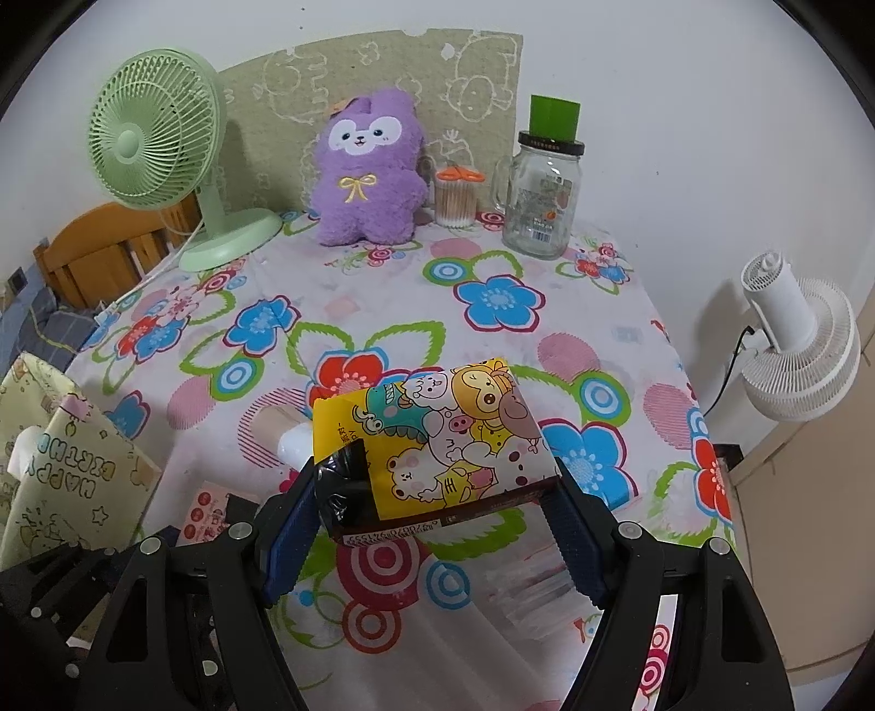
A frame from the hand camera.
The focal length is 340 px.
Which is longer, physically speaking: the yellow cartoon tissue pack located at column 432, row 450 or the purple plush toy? The purple plush toy
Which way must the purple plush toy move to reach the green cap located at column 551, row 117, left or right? Right
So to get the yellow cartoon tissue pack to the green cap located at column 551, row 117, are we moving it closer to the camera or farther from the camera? Farther
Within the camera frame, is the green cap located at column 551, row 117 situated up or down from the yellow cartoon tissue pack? Up
